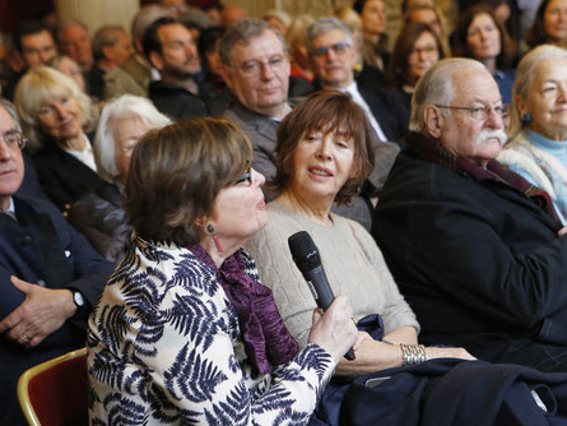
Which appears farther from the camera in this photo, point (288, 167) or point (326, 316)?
point (288, 167)

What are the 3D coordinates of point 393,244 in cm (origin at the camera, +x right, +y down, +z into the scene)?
(32, 9, 278)

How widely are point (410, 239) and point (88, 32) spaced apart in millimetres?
5439

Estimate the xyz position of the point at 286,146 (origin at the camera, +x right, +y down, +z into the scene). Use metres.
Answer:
(0.01, -0.19, 2.68)

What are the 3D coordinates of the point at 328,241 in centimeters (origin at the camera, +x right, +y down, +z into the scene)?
(12, 8, 259)

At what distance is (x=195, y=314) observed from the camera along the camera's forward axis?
173cm

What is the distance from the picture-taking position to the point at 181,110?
4971 millimetres

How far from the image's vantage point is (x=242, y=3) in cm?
1083

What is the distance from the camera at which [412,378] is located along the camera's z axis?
7.35ft

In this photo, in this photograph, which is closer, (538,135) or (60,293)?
(60,293)

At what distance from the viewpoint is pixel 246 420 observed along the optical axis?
5.74ft

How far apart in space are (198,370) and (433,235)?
1.15 meters

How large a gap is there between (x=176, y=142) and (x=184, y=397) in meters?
0.50

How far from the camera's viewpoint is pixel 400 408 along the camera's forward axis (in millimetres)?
2155

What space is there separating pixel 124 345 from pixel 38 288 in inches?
37.4

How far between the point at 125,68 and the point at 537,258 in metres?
4.05

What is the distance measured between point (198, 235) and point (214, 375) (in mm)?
312

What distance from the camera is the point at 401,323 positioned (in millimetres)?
2634

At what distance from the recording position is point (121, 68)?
6166 millimetres

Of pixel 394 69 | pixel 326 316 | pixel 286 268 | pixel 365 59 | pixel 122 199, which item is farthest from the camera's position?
pixel 365 59

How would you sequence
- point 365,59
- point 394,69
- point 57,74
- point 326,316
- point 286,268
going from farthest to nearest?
point 365,59, point 394,69, point 57,74, point 286,268, point 326,316

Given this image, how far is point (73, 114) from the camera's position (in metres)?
4.16

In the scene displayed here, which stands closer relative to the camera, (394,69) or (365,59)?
(394,69)
